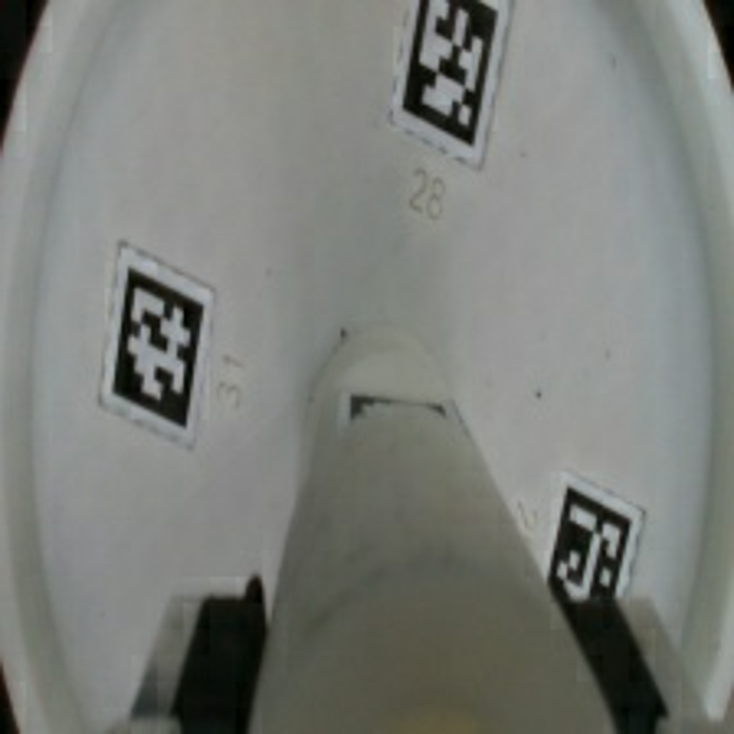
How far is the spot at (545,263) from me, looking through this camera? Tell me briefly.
6.1 in from the camera.
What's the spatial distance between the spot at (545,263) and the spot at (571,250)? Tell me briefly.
It comes to 0.3 in.
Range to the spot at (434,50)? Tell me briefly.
The camera is 5.8 in from the spot at (434,50).
